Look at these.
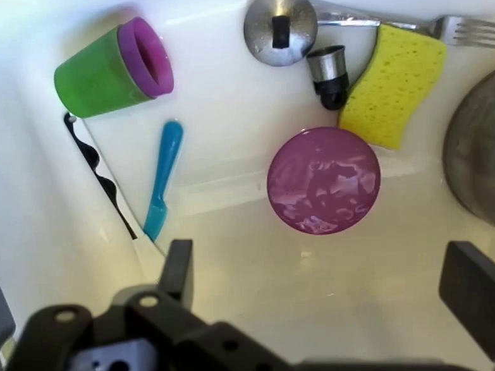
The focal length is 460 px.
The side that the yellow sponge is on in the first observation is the right.
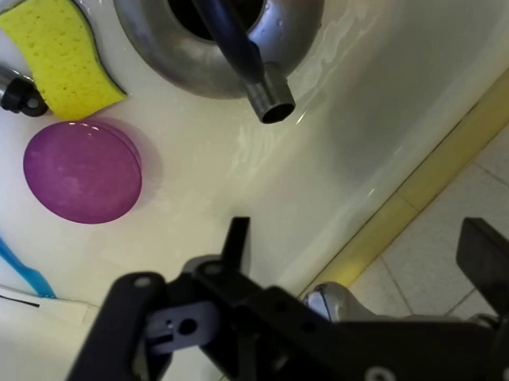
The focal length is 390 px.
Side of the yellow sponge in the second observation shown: left.
